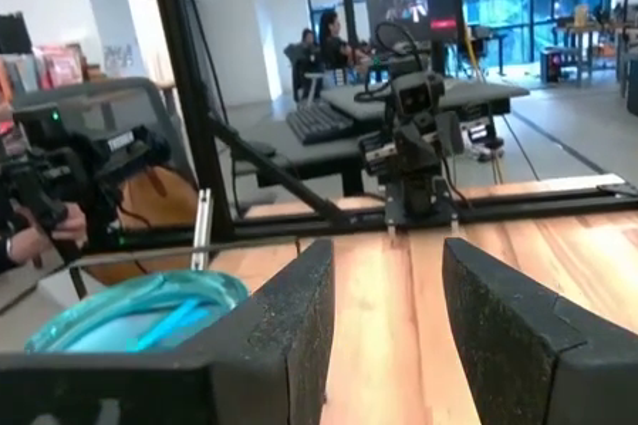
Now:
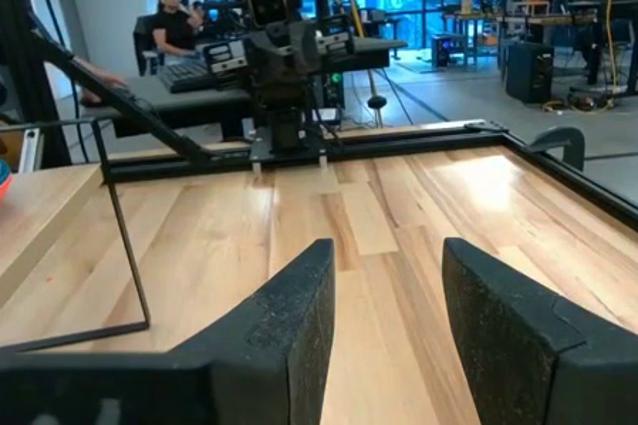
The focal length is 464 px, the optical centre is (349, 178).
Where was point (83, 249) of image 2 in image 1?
hidden
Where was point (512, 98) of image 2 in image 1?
[635, 117]
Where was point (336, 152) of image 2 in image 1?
[466, 216]
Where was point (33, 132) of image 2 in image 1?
[205, 197]
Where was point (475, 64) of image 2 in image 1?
[590, 79]
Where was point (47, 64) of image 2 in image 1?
[215, 139]
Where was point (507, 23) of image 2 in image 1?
[629, 34]
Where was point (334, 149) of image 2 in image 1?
[464, 213]
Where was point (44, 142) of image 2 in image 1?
[213, 205]
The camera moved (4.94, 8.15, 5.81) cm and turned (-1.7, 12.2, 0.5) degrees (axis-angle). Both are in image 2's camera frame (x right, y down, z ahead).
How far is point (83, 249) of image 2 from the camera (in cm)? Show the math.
Match in image 1: hidden, so can't triangulate
Depth ~ 52.3 cm
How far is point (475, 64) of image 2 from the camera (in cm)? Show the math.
Match in image 1: (590, 79)
Lens distortion: small
Corrected for the turn = (590, 79) rotated by (1.7, -12.2, -0.5) degrees = (476, 72)
Parallax in y = 72 - 64 = 8 px, too small to triangulate
Depth ~ 629.7 cm
